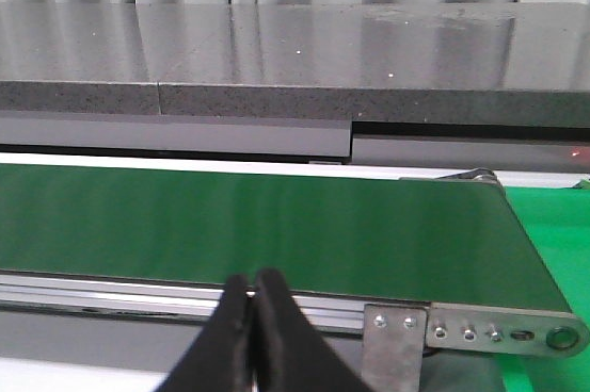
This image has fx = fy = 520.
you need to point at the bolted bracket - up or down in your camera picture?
Down
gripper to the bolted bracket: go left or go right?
Right
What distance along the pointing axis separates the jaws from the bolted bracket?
149 millimetres
